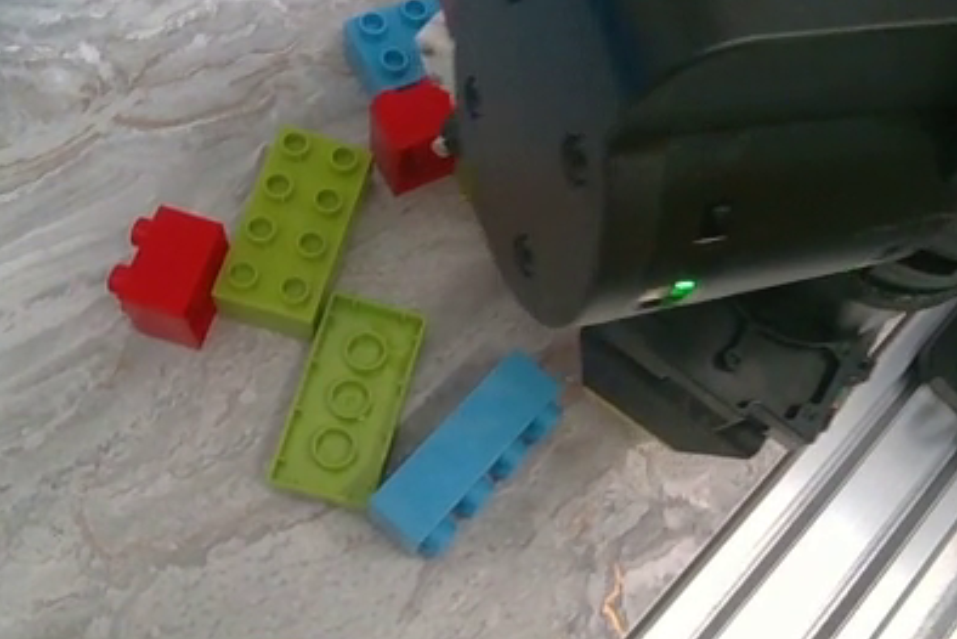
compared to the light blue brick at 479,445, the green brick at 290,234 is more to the left in this shot.
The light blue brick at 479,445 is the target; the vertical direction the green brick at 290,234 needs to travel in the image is down.
